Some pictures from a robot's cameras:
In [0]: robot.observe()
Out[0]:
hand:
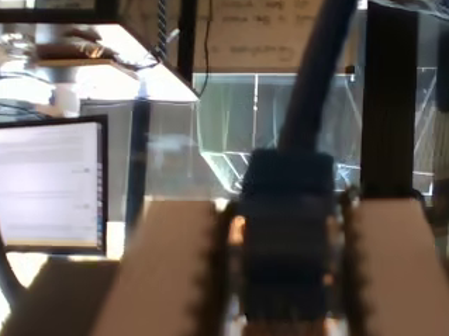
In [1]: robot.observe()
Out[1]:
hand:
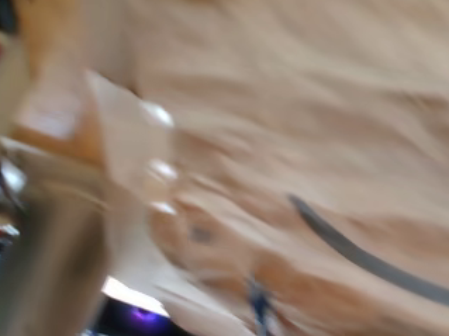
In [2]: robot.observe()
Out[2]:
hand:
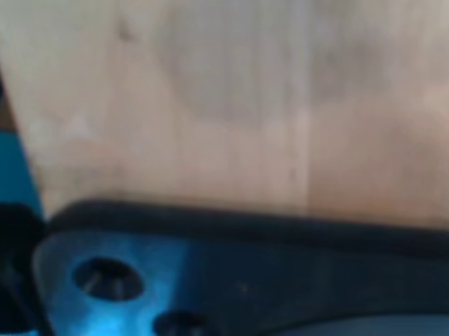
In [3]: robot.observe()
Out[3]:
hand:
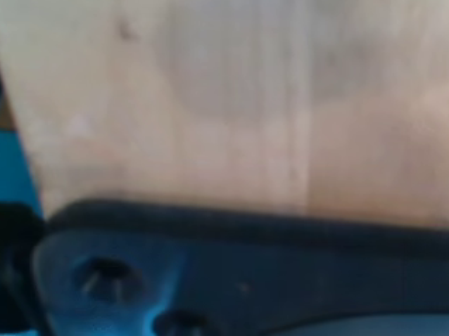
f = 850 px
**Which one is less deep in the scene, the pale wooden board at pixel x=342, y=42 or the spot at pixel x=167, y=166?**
pale wooden board at pixel x=342, y=42

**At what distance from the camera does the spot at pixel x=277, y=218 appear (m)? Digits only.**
0.14

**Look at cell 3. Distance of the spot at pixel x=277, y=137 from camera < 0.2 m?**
yes

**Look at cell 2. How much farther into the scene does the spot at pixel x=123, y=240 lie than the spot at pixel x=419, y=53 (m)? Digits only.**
0.03

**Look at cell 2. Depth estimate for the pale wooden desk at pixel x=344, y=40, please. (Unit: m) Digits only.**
0.11

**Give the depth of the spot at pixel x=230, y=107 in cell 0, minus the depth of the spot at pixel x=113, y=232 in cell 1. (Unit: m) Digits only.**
2.20

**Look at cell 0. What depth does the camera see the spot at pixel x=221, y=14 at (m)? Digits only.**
2.44

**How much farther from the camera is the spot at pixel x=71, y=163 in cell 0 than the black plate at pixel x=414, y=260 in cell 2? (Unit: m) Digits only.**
1.83

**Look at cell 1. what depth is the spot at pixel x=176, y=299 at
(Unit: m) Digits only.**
0.71

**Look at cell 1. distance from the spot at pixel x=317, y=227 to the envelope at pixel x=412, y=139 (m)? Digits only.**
0.13

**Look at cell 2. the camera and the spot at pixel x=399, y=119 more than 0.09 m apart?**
yes

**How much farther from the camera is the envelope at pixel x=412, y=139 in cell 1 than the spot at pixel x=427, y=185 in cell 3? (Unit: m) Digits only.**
0.31

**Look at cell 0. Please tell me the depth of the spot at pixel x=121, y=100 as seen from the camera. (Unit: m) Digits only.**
2.25

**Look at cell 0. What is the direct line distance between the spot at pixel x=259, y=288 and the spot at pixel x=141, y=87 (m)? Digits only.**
2.01

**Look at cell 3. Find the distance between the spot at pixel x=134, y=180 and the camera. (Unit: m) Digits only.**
0.14

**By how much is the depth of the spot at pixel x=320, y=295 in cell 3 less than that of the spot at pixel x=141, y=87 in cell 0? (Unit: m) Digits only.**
1.95

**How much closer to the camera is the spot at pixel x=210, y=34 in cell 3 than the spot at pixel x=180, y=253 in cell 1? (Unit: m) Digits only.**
0.52

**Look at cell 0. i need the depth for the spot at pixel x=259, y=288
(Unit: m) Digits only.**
0.11

